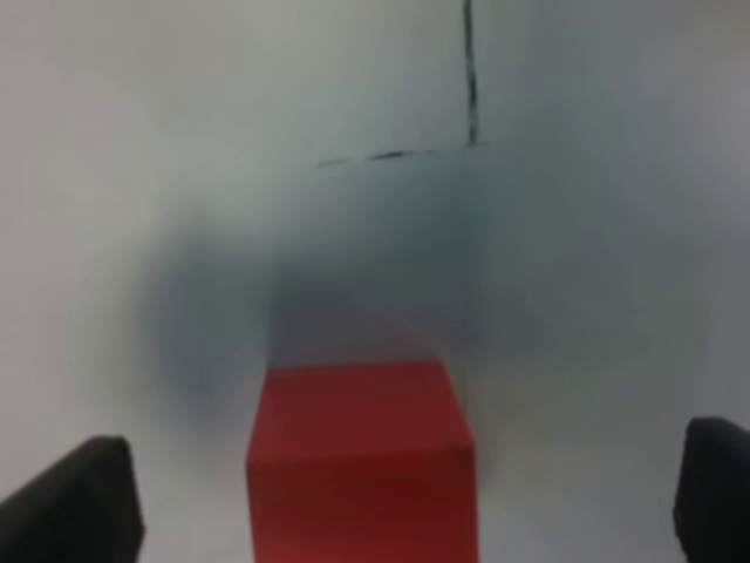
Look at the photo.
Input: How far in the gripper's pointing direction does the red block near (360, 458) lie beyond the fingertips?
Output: About 0.6 centimeters
